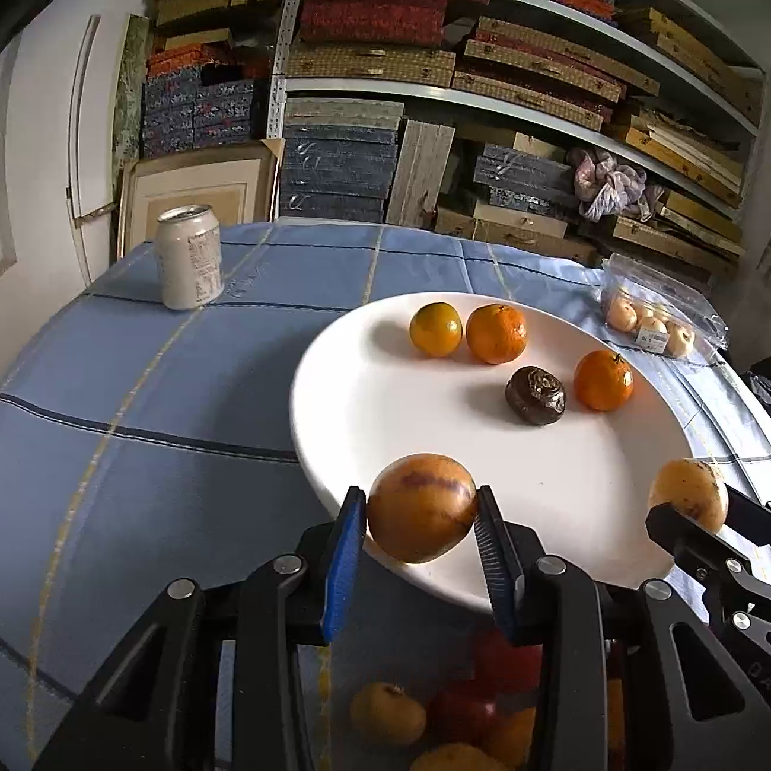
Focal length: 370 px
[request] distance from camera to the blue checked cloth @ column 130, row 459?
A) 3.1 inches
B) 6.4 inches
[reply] B
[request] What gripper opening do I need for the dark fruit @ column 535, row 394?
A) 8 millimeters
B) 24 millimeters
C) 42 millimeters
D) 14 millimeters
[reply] C
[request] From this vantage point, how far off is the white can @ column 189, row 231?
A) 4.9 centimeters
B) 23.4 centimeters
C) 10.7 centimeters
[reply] B
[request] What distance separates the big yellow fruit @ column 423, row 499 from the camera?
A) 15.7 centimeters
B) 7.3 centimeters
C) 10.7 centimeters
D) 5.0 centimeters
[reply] C
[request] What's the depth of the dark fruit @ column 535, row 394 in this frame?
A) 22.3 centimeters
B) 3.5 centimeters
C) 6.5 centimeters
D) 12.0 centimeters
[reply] A
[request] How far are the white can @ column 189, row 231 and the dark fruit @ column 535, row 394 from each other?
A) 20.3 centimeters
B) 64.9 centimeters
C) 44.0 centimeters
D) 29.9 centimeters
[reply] D
